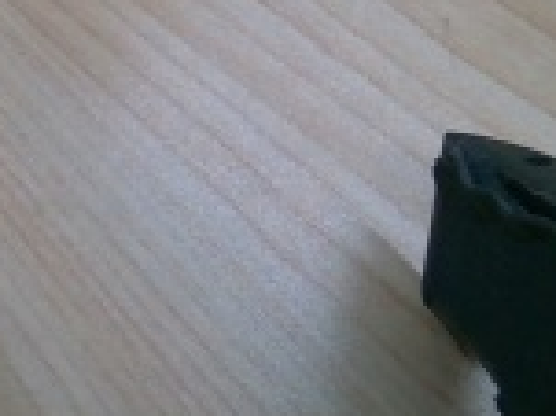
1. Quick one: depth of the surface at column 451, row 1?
Approximately 13 centimeters.
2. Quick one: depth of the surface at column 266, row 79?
Approximately 12 centimeters.
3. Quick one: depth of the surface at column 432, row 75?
Approximately 13 centimeters.
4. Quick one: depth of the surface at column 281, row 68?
Approximately 12 centimeters.
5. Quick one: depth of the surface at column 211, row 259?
Approximately 11 centimeters.
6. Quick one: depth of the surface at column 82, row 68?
Approximately 11 centimeters.
